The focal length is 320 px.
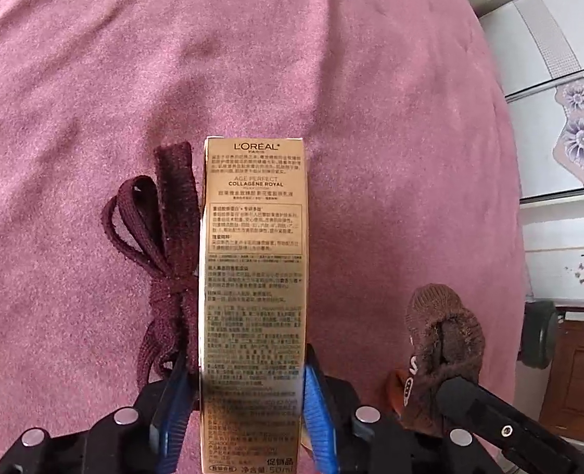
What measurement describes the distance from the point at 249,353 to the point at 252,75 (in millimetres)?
152

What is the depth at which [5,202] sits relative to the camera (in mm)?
105

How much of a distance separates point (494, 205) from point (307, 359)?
0.29 m

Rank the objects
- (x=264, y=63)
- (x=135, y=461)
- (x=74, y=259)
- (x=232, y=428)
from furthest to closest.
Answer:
(x=264, y=63)
(x=74, y=259)
(x=232, y=428)
(x=135, y=461)

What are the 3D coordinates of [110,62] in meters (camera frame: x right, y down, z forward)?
(-0.093, -0.099, 0.135)

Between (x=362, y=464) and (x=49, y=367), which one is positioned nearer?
(x=362, y=464)

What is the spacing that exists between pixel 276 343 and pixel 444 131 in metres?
0.25

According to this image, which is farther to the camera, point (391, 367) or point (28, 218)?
point (391, 367)

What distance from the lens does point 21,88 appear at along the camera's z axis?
0.11 metres

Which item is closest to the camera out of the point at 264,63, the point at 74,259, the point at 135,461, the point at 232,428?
the point at 135,461

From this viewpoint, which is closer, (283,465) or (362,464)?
(362,464)

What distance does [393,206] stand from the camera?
0.686 feet

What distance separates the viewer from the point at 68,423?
10.3 centimetres

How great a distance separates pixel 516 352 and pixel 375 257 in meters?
0.30

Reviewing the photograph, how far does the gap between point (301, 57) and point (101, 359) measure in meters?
0.21

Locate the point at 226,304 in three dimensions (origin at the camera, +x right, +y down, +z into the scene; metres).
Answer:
(-0.021, 0.021, 0.098)

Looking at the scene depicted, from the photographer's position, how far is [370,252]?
0.636 feet

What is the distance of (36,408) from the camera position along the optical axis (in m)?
0.10

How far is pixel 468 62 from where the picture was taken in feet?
1.06

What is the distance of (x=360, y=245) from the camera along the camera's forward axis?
7.50 inches

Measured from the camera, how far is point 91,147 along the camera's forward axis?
0.13m

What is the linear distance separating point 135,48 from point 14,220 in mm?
113

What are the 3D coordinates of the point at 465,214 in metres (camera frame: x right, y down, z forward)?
(0.155, -0.024, 0.256)
